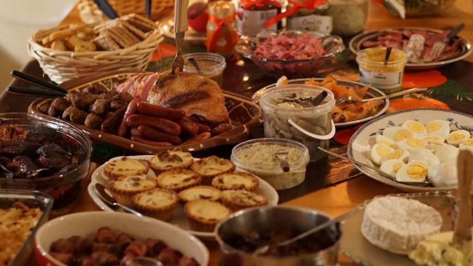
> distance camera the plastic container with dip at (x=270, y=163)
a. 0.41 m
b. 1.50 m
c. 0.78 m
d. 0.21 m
b
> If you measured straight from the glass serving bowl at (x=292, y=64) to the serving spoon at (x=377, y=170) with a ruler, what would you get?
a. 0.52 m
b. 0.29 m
a
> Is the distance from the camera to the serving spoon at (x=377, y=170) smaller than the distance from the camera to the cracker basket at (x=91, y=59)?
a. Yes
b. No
a
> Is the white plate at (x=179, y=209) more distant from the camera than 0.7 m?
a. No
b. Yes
b
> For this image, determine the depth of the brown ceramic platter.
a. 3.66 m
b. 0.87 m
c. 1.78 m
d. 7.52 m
c
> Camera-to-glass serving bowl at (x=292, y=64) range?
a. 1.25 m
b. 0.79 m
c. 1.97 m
c
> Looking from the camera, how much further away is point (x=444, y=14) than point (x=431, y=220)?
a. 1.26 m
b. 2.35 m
a
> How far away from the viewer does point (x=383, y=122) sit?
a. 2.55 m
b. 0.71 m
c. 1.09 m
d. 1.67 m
d
